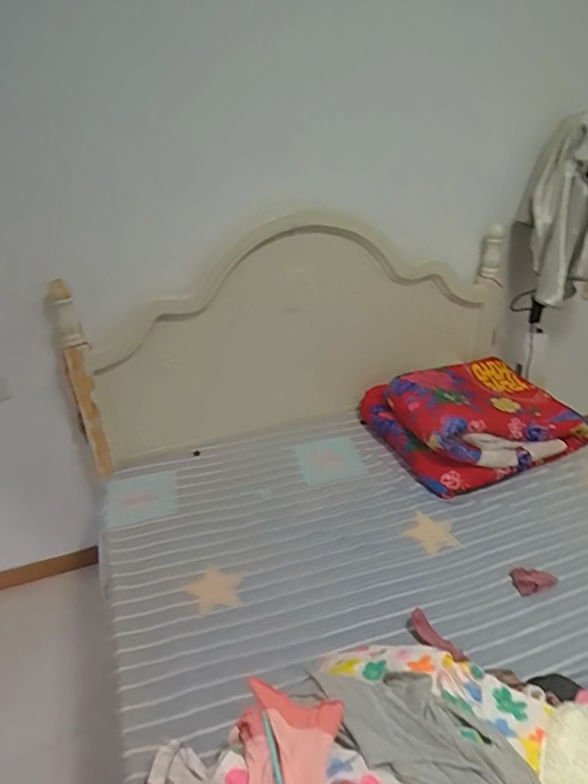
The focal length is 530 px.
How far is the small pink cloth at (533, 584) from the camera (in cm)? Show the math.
Edge pixels: (511, 580), (557, 580)
True span ≈ 11.4 cm
Apparent span = 557 - 511 = 46 px
Depth = focal length · true span / apparent span = 530 · 11.4 / 46 = 131.3 cm
